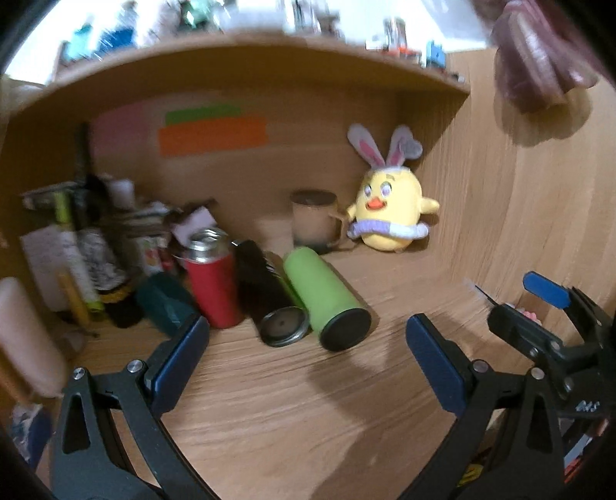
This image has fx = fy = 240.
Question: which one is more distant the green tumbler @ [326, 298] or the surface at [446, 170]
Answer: surface at [446, 170]

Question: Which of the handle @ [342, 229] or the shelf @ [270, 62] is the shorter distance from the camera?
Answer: shelf

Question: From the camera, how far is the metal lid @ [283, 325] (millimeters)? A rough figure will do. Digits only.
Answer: 269

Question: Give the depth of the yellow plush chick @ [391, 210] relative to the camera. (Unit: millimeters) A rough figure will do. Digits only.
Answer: 427

